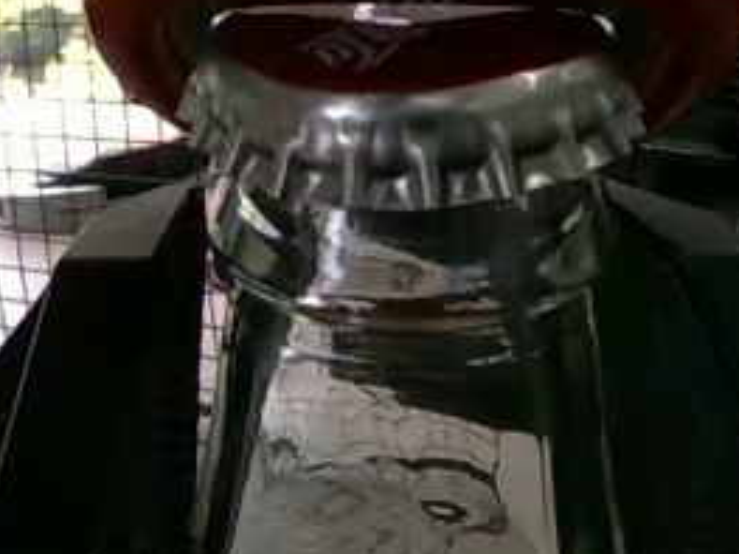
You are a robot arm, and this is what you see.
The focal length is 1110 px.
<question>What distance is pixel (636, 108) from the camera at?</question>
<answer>8.0cm</answer>
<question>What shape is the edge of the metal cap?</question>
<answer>Round with crimped ridges</answer>
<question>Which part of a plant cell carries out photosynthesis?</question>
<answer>The chloroplast</answer>
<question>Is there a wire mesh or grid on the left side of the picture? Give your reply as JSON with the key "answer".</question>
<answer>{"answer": "yes"}</answer>
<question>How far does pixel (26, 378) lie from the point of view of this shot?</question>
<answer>7.1cm</answer>
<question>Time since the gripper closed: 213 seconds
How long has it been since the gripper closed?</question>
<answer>It has been 213 seconds since the gripper closed.</answer>
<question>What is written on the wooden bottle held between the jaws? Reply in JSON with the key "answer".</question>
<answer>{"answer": "The bottle is clear and see-through like glass, not wooden, and no writing can be made out on it."}</answer>
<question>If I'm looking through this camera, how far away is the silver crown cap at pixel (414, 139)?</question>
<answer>7.1cm</answer>
